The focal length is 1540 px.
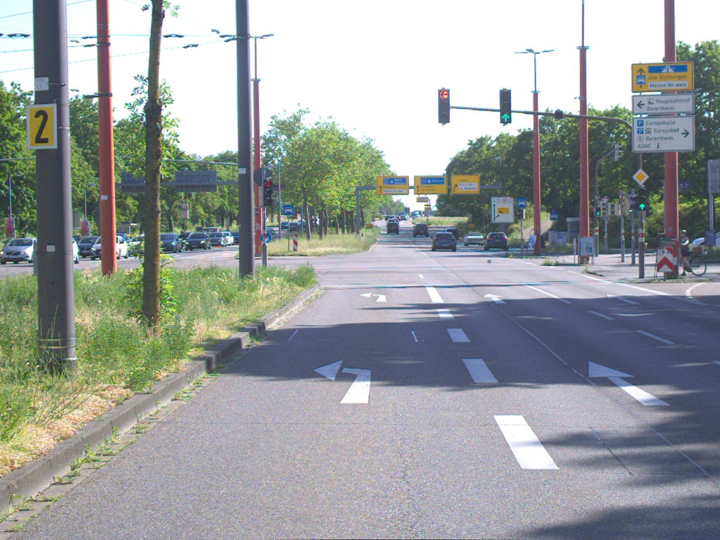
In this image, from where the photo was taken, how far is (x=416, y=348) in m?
20.9

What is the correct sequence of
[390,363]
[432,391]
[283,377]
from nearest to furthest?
[432,391], [283,377], [390,363]

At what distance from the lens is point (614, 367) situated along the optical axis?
720 inches

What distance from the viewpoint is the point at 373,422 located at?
12.8m

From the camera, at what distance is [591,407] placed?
46.4ft

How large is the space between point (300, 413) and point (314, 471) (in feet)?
11.1

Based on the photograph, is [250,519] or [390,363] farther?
[390,363]

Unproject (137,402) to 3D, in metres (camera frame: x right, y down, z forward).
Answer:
(-1.84, 1.09, 12.78)

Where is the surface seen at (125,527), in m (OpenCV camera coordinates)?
(-1.22, 1.33, 8.03)

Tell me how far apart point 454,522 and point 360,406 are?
18.4 ft

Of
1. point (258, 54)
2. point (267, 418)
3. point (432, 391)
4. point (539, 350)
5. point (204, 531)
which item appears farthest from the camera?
point (258, 54)

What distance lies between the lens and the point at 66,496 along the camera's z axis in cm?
905

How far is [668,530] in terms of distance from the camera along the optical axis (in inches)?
322

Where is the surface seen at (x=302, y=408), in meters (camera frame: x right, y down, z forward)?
(-0.51, 1.23, 13.73)

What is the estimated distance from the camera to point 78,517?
8.37 metres

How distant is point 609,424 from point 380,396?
8.85 feet

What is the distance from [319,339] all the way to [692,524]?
14450 millimetres

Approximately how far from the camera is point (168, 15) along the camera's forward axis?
19289 mm

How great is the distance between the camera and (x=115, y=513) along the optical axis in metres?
8.59

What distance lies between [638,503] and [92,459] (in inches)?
141

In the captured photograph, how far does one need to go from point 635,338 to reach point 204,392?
10109 mm

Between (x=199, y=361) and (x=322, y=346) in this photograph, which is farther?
(x=322, y=346)
